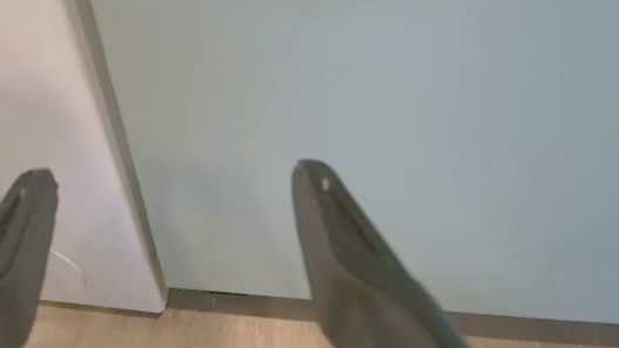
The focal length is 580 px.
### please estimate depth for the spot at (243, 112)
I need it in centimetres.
27.7 centimeters

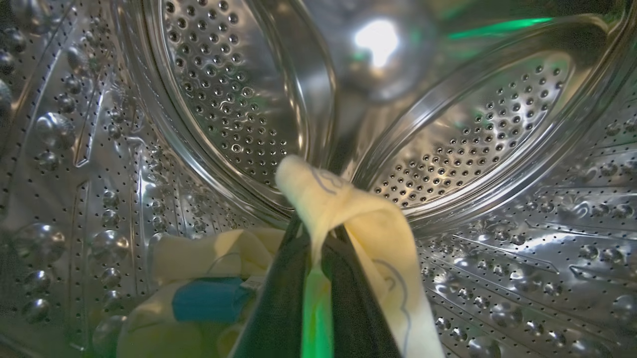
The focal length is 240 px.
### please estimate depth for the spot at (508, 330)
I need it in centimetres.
16.6 centimeters

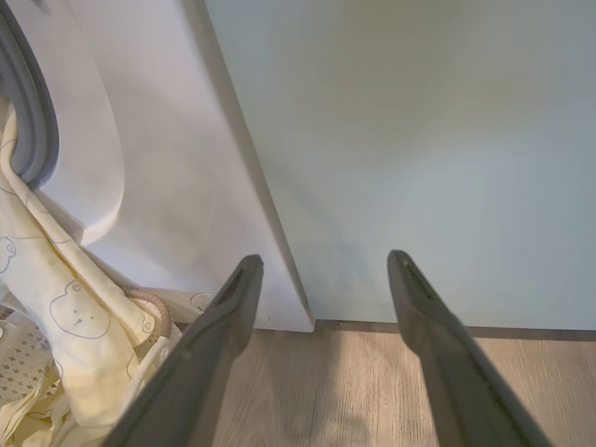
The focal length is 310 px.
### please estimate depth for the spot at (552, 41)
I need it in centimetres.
12.9 centimeters

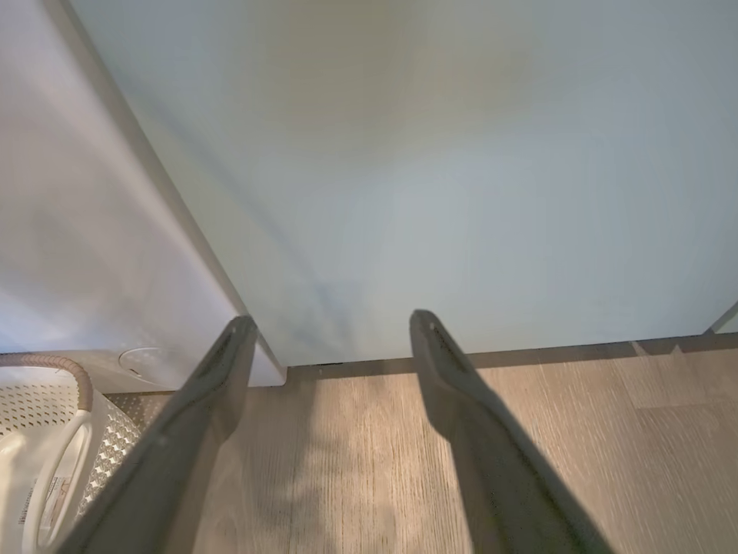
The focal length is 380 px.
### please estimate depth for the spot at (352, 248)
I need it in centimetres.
25.2 centimeters

